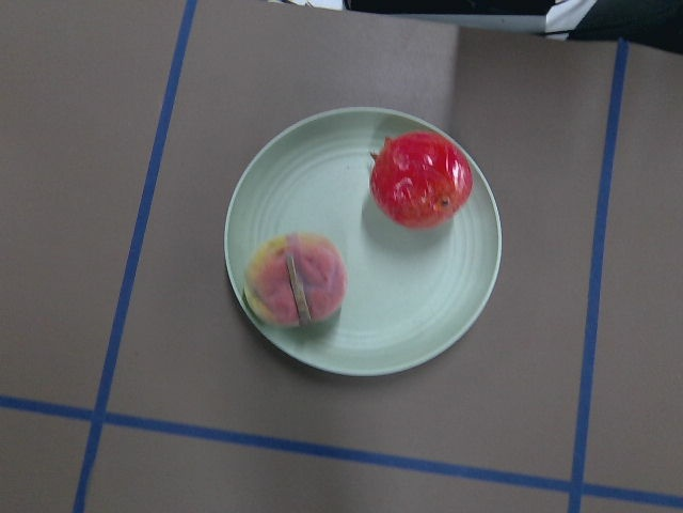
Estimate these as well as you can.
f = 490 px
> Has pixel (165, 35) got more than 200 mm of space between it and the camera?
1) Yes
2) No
1) Yes
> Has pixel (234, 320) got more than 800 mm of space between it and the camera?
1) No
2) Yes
1) No
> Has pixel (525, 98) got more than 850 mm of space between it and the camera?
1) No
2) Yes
1) No
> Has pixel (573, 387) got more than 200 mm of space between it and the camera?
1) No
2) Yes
2) Yes
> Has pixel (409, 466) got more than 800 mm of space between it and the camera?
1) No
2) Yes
1) No
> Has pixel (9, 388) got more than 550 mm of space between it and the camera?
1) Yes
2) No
2) No
